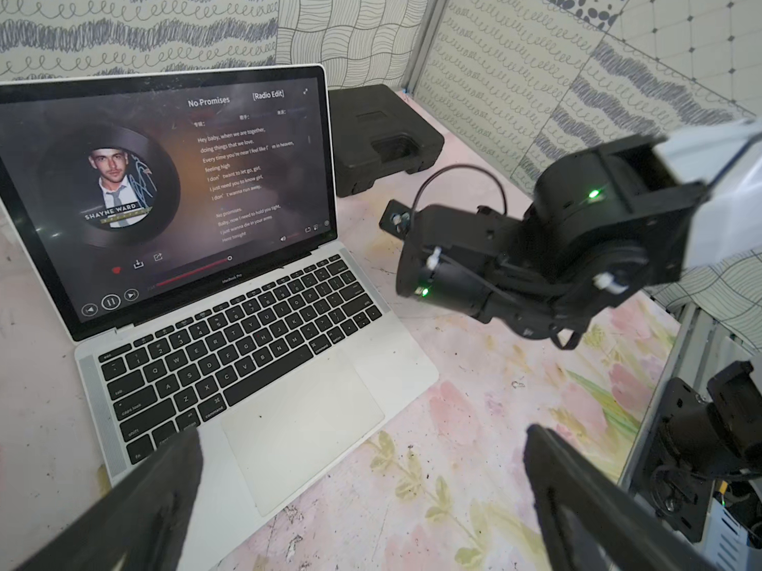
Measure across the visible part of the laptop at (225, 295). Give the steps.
Real size ≈ 36.1 cm
Endpoints: (131, 74), (306, 486)
Apparent size = √((306 − 131)² + (486 − 74)²) = 448 px
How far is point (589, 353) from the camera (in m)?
0.49
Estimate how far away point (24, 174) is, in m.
0.26
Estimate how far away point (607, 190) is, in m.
0.20
